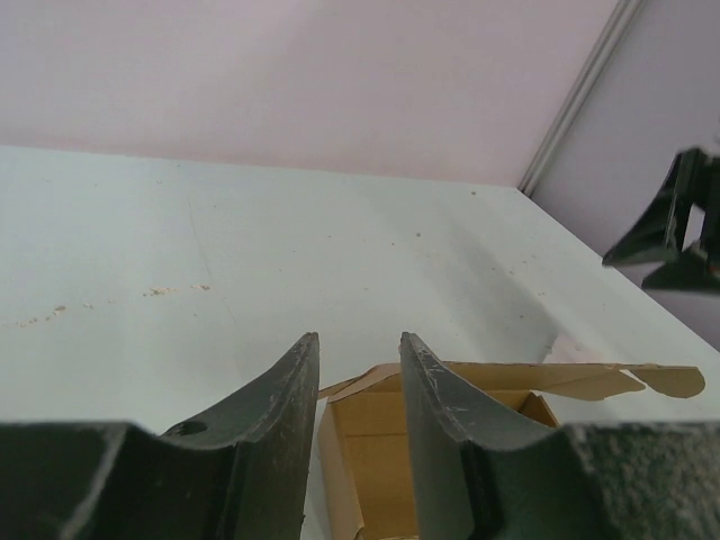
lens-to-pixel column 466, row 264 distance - 0.617m
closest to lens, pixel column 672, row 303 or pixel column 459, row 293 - pixel column 459, row 293
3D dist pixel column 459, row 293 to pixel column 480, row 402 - 0.478m
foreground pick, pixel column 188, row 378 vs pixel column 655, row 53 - pixel column 188, row 378
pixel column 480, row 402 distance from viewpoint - 0.089m
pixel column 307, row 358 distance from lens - 0.122m
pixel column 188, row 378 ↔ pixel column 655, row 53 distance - 0.872m
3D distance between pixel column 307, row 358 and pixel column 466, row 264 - 0.522m
